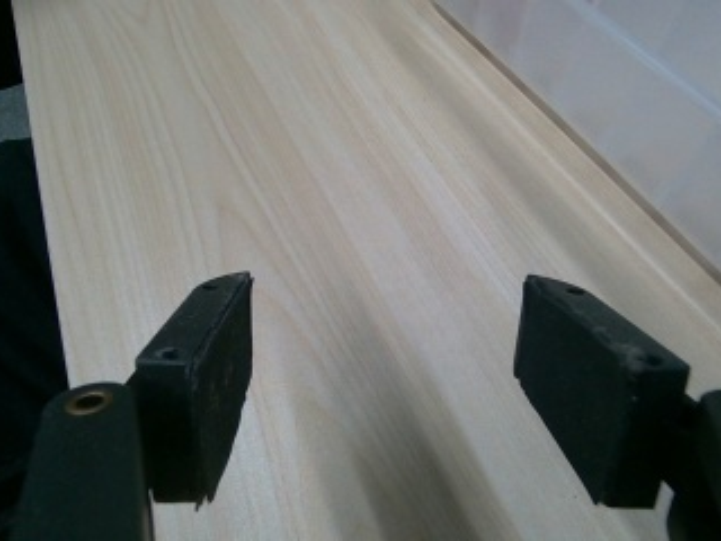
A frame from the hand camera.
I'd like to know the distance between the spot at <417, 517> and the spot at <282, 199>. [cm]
Just about 11.6 centimeters.

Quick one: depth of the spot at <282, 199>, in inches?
Around 7.3 inches.

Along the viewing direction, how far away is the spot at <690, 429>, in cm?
That's 6.8 centimeters.

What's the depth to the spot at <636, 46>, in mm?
About 130 millimeters from the camera.

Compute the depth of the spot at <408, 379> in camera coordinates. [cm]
The spot at <408, 379> sits about 14.6 centimeters away.

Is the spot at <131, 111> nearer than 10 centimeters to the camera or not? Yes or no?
No

